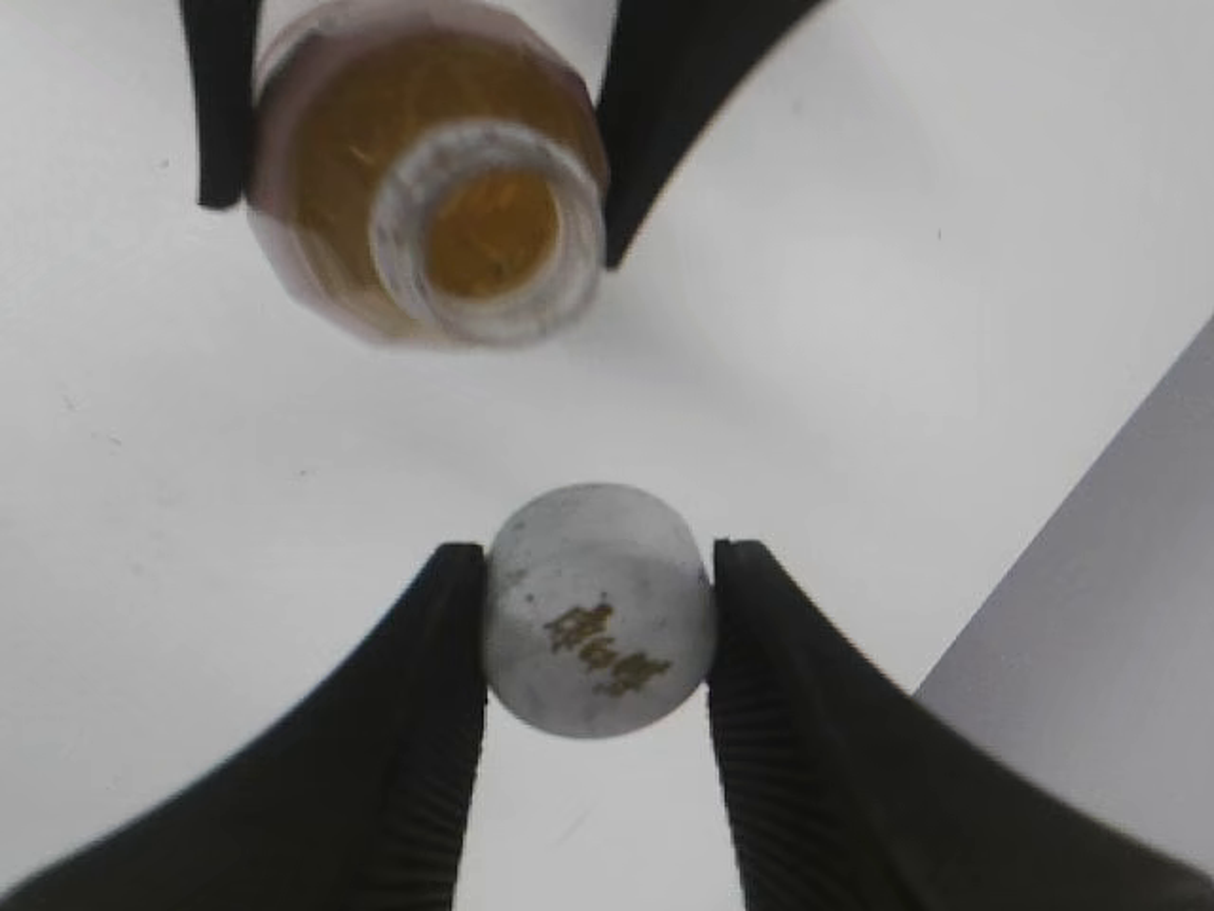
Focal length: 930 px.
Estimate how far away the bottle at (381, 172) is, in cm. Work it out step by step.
Real span ≈ 5.6 cm
Edge pixels: (253, 172), (607, 172)
Span in pixels = 607 - 253 = 354 px
Depth = focal length * real span / span in pixels = 930 * 5.6 / 354 = 14.7 cm
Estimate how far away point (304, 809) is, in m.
0.067
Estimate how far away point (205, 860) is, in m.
0.061
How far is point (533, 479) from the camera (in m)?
0.379
